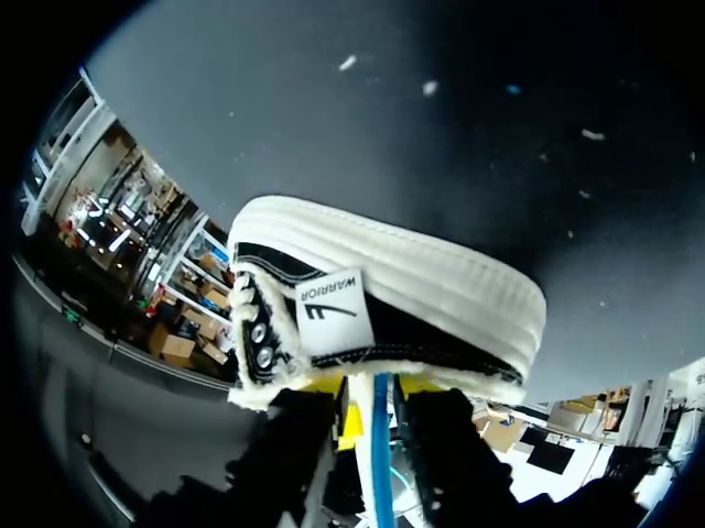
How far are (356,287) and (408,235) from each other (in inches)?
1.31

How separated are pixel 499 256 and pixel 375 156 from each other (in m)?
0.06

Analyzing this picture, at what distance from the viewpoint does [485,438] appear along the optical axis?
1.24 metres

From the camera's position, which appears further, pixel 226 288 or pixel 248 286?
pixel 226 288

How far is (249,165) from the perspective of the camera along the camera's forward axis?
0.12 metres

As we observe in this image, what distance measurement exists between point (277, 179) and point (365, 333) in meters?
0.10

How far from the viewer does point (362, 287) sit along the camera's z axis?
0.327ft

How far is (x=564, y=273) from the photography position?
65mm

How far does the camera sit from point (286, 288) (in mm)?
121

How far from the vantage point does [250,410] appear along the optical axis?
135.57 inches

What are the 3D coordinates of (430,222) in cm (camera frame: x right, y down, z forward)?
(2.5, -2.4, 9.0)

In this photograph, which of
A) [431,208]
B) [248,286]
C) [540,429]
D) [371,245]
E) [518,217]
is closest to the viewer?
[518,217]

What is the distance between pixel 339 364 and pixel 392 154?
8.3 centimetres

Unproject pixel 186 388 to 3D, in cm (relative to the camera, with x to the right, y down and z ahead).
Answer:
(-297.8, 176.9, 261.0)

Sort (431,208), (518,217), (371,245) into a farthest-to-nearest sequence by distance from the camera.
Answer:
(371,245) → (431,208) → (518,217)

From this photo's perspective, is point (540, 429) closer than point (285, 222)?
No

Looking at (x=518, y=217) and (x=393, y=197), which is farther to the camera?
(x=393, y=197)

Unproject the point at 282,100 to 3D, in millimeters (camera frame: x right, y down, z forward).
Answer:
(-31, -66, 61)

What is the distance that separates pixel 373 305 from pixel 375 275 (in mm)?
13

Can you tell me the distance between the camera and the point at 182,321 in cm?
210.5

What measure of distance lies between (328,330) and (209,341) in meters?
3.22

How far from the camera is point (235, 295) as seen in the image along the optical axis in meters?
0.14

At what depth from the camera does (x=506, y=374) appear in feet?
0.25
